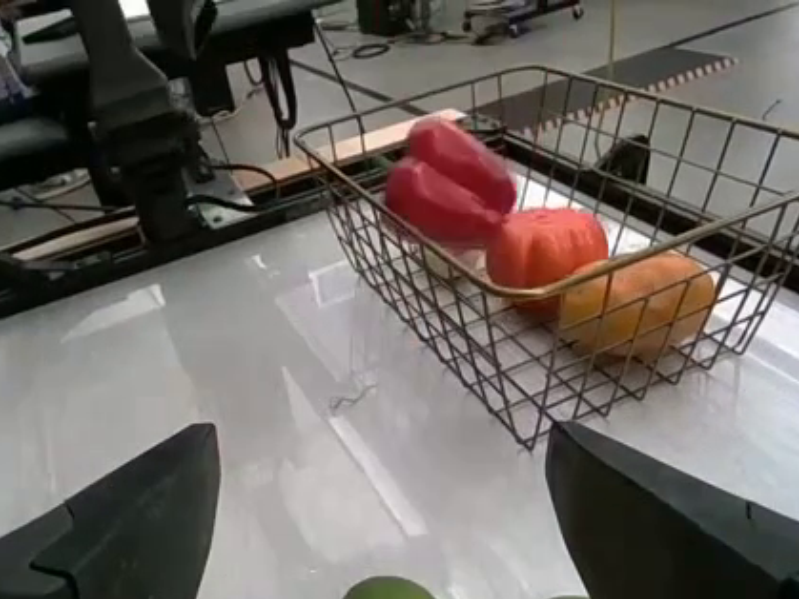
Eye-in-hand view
### From the camera's view, does the orange-red tomato @ (544, 243) add to the count of things on the gripper's right side?
yes

### If the photo were mistakenly rotated 180 degrees and then flipped left-to-right, which side of centre would the orange-red tomato @ (544, 243) be on, right or left?
right

